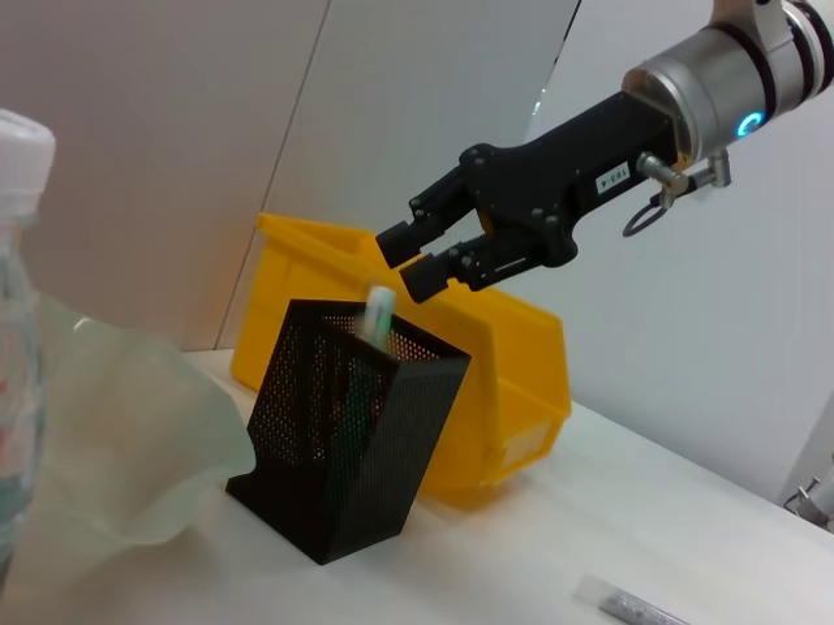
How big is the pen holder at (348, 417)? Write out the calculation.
Actual span ≈ 10.9 cm
Edge pixels: (294, 545), (374, 346)
Span in the image = √((374 - 294)² + (545 - 346)²) = 214 px
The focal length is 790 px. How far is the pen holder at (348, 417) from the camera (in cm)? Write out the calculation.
Depth = focal length · actual span / span in the image = 790 · 10.9 / 214 = 40.2 cm
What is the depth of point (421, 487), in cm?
49.9
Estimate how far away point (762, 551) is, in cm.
63.7
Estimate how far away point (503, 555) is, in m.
0.466
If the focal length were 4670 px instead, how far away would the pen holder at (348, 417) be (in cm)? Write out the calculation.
Depth = focal length · actual span / span in the image = 4670 · 10.9 / 214 = 237.9 cm
